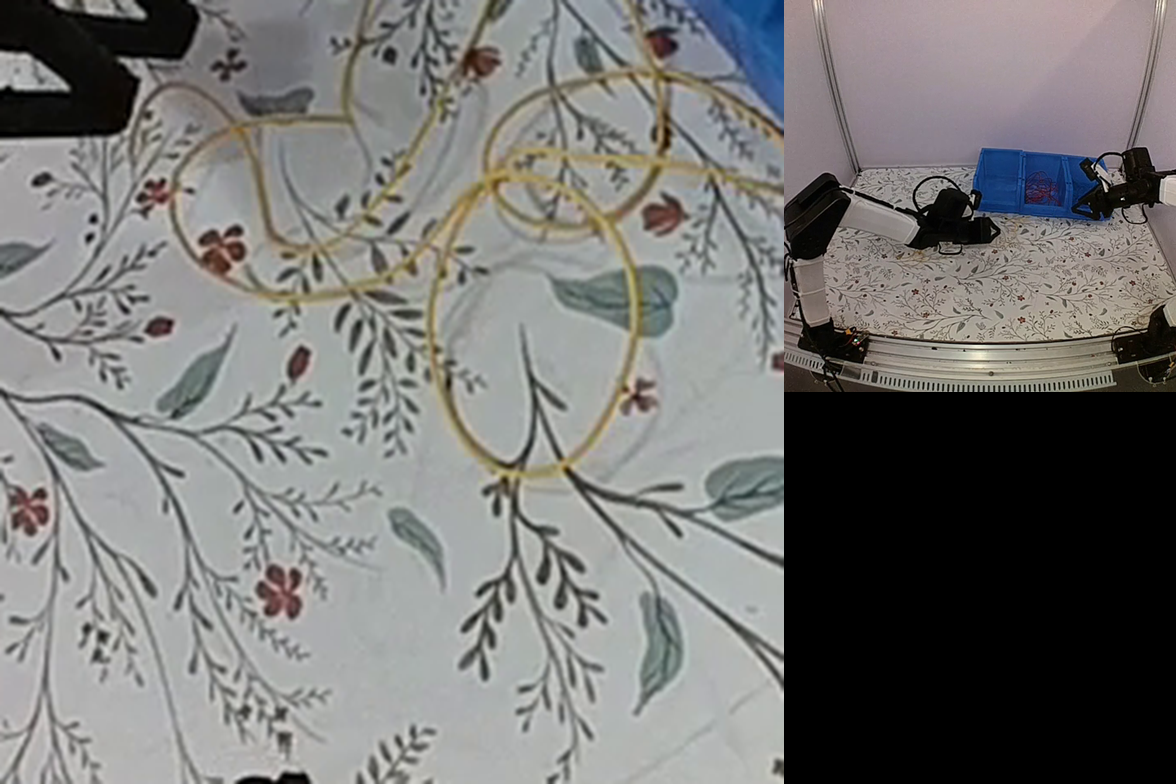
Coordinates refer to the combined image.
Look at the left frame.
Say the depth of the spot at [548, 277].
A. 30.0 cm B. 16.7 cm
A

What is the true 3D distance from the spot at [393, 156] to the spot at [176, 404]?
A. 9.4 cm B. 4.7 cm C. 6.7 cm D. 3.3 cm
A

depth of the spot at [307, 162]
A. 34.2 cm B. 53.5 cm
A

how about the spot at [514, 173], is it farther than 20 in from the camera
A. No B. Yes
A

